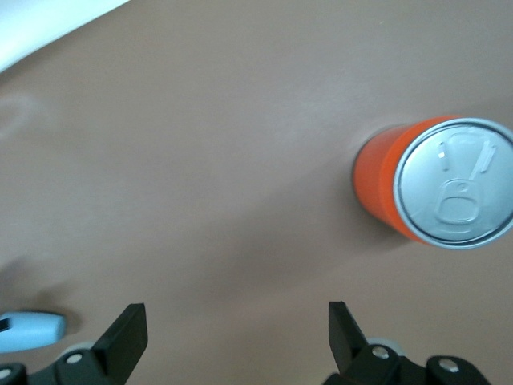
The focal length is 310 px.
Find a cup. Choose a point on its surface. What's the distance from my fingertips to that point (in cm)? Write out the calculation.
Where the fingertips would meet: pixel (238, 306), depth ≈ 16.4 cm
Cup: pixel (28, 330), depth ≈ 63.3 cm
Forward = object depth - fingertip depth = 63.3 - 16.4 = 46.9 cm
Right of the fingertips ≈ -46.3 cm
Down from the fingertips ≈ 22.2 cm
Total distance = √(forward² + right² + down²) = √(46.9² + (-46.3)² + 22.2²) = 69.5 cm
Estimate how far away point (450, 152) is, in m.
0.380
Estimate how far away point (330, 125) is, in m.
0.580
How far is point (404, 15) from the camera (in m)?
0.545
